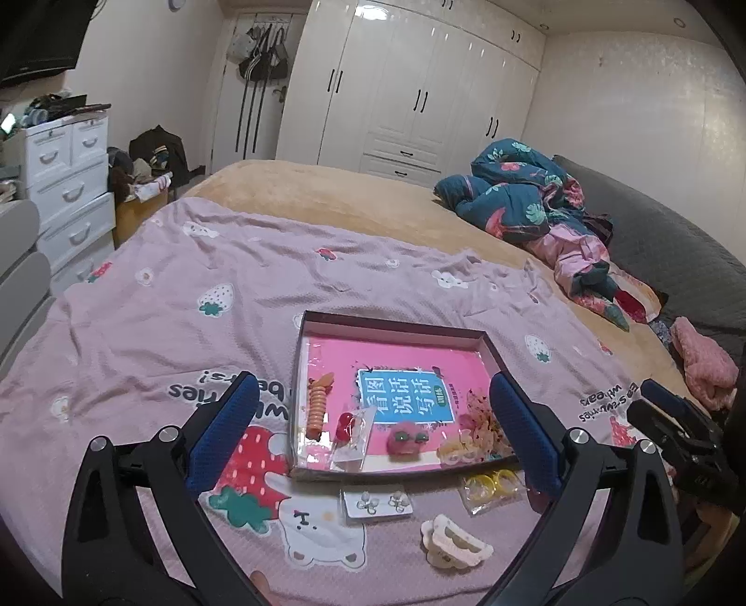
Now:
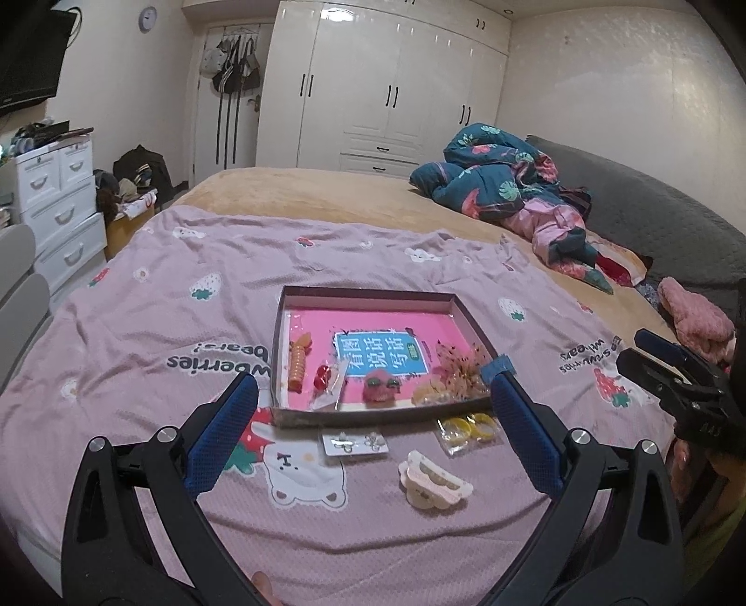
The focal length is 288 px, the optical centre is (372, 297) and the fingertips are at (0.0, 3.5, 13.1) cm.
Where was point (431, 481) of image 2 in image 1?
[455, 545]
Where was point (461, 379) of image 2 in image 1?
[489, 432]
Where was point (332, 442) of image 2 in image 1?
[355, 502]
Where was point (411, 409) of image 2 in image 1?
[439, 467]
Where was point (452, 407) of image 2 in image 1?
[479, 465]
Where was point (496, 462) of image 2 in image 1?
[515, 518]
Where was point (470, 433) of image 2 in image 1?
[494, 491]
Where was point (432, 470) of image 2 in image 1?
[456, 533]
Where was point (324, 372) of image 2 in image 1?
[348, 421]
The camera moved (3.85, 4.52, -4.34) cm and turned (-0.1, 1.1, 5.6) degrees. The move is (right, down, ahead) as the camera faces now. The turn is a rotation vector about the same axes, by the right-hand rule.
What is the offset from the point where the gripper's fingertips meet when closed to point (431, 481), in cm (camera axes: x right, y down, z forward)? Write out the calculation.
Same point in image 1: (455, 545)
Lens distortion: too large to triangulate
Depth ≈ 23.1 cm
Right of the camera ≈ 5.7 cm
Down from the camera ≈ 17.7 cm
From the fingertips = (right, down, depth) - fingertips = (5.7, 17.7, 23.1) - (0.0, 3.5, 13.1) = (5.7, 14.2, 10.0) cm
Between the fingers? no
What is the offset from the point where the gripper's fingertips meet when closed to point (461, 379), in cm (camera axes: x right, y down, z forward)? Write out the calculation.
Same point in image 1: (489, 432)
Lens distortion: too large to triangulate
Depth ≈ 35.6 cm
Right of the camera ≈ 11.7 cm
Down from the camera ≈ 10.9 cm
From the fingertips = (right, down, depth) - fingertips = (11.7, 10.9, 35.6) - (0.0, 3.5, 13.1) = (11.7, 7.4, 22.5) cm
Between the fingers? no
